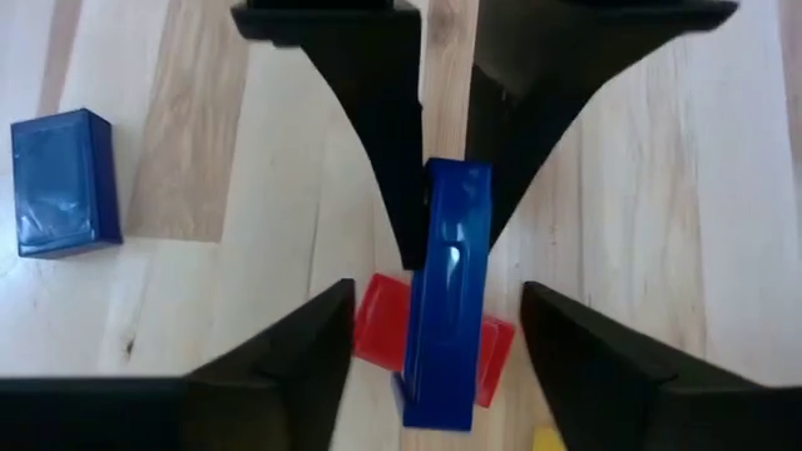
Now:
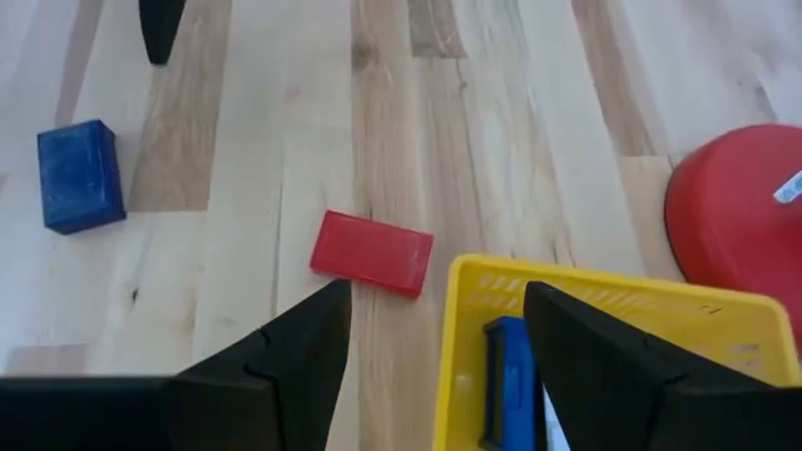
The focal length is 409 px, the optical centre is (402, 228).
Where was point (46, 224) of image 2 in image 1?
[20, 253]
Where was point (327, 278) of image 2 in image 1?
[367, 356]
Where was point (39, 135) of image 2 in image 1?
[13, 126]
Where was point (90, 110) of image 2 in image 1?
[84, 87]
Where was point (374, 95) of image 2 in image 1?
[453, 91]
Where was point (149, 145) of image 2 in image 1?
[153, 143]
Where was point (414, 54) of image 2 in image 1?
hidden
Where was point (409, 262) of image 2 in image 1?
[479, 362]
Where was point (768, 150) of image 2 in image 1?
out of view
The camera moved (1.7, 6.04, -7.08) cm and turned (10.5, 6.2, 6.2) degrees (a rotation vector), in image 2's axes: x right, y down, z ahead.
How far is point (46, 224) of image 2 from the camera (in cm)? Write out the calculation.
Match in image 1: (20, 253)
Lens distortion: small
With the camera's turn undone = (20, 253) rotated by (-10.5, -6.2, -6.2) degrees = (-81, 389)
Disparity in y = 389 - 224 = 165 px
Pixels from centre = 389 - 228 = 161 px
Depth = (focal length * move down - pixels from centre * move ahead) / disparity = (409 * 6.04 - 161 * (-7.08)) / 165 = (2470.36 - (-1139.88)) / 165 = 3610.24 / 165 = 21.9 cm
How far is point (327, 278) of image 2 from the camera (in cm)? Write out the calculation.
Match in image 1: (367, 356)
Lens distortion: small
With the camera's turn undone = (367, 356) rotated by (-10.5, -6.2, -6.2) degrees = (337, 453)
Disparity in y = 453 - 278 = 175 px
Pixels from centre = 453 - 228 = 225 px
Depth = (focal length * move down - pixels from centre * move ahead) / disparity = (409 * 6.04 - 225 * (-7.08)) / 175 = (2470.36 - (-1593)) / 175 = 4063.36 / 175 = 23.2 cm
